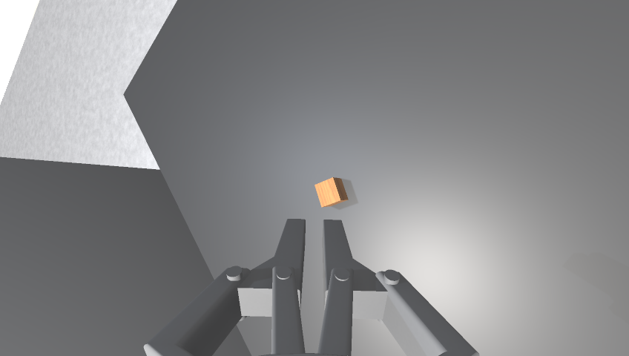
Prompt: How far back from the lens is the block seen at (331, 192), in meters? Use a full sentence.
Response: From where the picture was taken, the block seen at (331, 192) is about 0.309 m away.

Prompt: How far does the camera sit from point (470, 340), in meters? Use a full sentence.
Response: By my estimate, point (470, 340) is 0.259 m from the camera.

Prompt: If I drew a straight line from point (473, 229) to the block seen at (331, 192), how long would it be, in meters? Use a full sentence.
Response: As the crow flies, point (473, 229) to the block seen at (331, 192) is 0.154 m.

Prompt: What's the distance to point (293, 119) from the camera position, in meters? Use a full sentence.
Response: The camera's distance to point (293, 119) comes out to 0.372 m.

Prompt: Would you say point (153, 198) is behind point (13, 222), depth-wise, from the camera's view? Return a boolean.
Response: True

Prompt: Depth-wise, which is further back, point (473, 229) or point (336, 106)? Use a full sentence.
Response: Looking at point (473, 229) and point (336, 106), the one further back is point (336, 106).

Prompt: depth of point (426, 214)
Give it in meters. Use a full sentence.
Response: By my estimate, point (426, 214) is 0.284 m from the camera.

